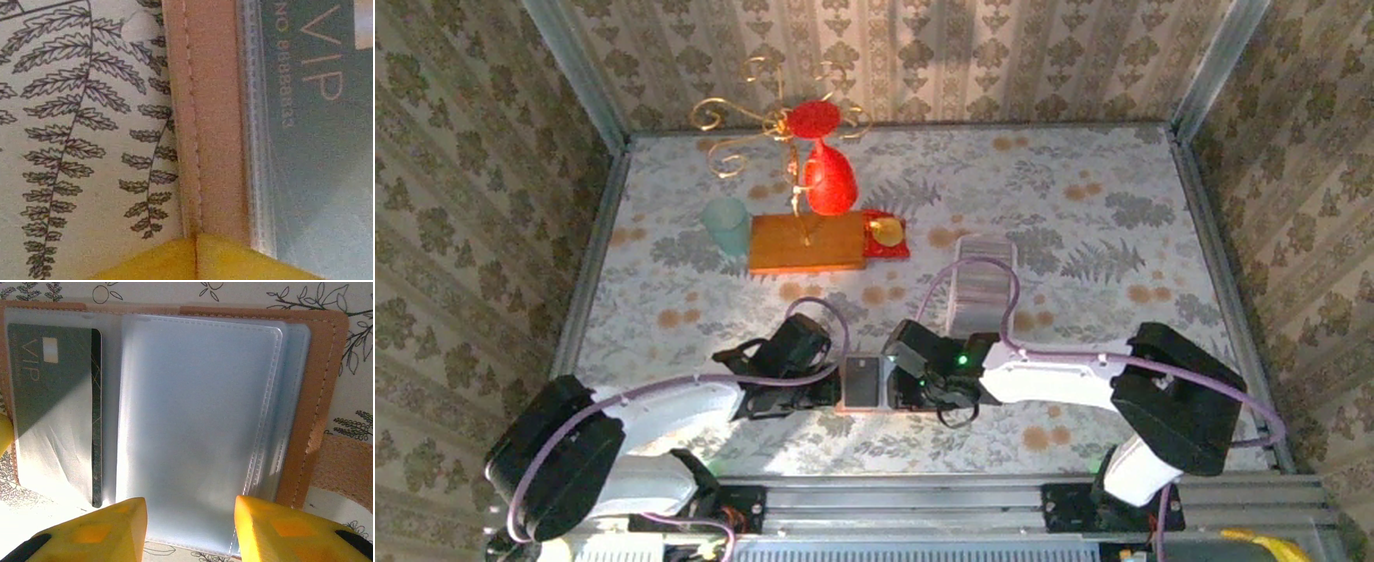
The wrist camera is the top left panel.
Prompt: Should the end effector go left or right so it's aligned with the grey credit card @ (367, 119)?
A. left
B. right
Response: B.

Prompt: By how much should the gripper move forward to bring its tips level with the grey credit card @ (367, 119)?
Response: 17 millimeters

